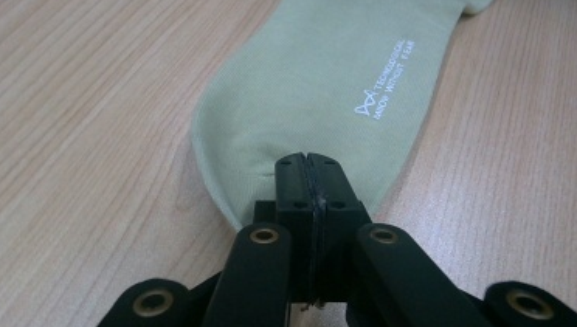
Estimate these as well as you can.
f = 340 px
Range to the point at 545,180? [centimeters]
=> 12.1
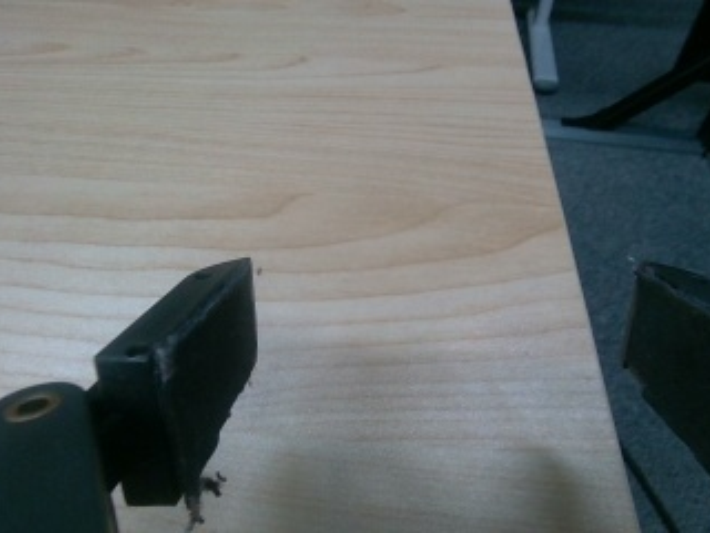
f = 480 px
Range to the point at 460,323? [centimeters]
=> 13.8
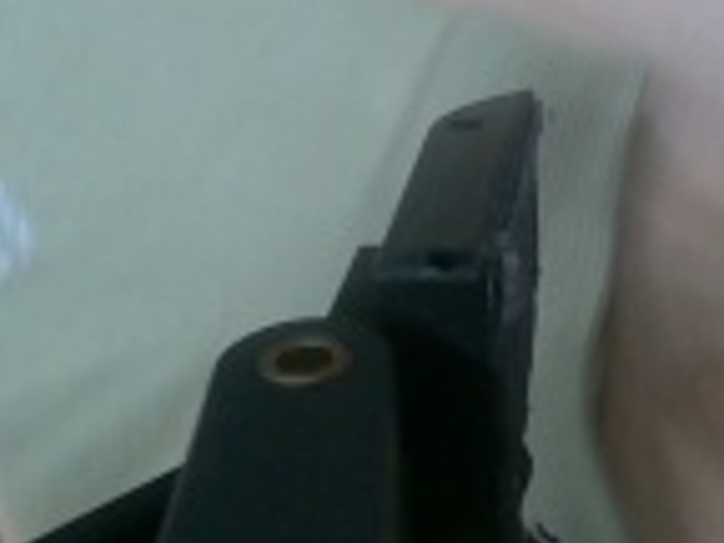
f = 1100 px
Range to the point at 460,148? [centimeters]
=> 9.3
